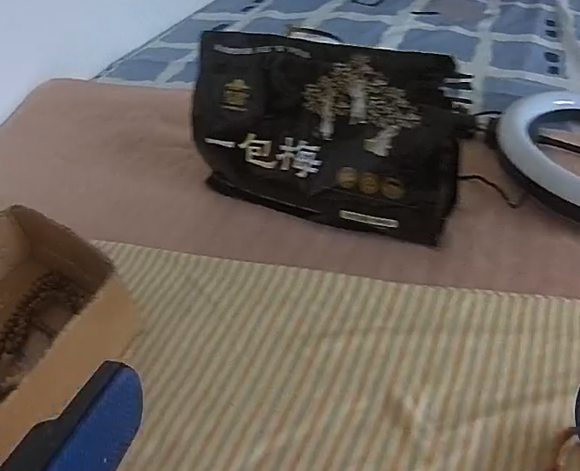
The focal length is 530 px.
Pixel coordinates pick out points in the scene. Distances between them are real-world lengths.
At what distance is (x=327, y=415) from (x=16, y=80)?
0.657 meters

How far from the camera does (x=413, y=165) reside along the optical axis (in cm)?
37.6

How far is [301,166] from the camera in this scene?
432mm

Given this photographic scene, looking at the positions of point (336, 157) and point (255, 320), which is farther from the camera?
point (336, 157)

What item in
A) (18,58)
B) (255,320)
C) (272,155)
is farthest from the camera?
(18,58)

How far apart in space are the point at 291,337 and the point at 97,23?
2.258 ft

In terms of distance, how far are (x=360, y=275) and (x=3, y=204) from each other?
40.0cm

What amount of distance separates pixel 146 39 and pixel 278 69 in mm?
613

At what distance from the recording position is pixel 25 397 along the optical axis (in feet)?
0.929

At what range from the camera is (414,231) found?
1.330 feet

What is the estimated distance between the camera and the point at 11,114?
0.675 metres

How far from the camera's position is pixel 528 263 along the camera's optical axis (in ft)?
1.249

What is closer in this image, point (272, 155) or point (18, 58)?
point (272, 155)

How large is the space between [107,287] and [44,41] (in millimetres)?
561

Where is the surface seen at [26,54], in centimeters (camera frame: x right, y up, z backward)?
(-40.1, 26.1, -68.0)

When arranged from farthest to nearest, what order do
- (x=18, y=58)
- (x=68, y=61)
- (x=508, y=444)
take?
1. (x=68, y=61)
2. (x=18, y=58)
3. (x=508, y=444)

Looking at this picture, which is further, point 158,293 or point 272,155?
point 272,155

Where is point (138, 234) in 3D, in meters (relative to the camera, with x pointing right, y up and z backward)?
(-0.138, 0.000, -0.464)

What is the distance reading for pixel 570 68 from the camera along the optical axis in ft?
2.145

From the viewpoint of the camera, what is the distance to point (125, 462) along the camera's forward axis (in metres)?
0.298

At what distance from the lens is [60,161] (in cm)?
57.8

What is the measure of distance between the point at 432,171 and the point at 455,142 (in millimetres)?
29

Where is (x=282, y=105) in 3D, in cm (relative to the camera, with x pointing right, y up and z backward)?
(-0.7, 10.6, -42.3)
